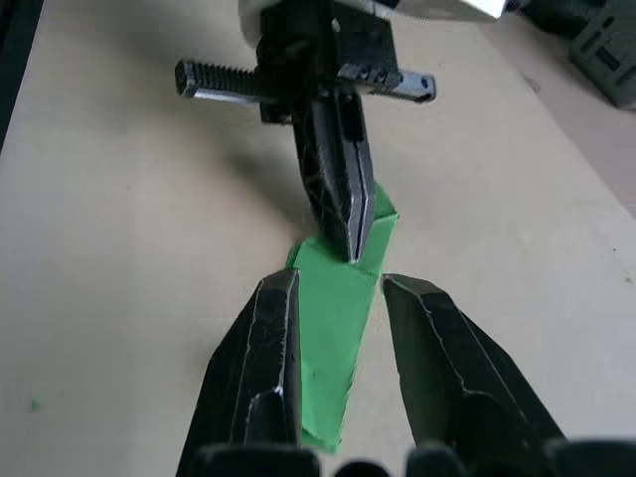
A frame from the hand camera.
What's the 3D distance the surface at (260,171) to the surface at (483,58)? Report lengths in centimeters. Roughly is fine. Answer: 29
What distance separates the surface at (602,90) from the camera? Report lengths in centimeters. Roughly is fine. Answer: 42
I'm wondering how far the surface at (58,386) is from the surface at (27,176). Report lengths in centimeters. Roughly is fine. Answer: 9
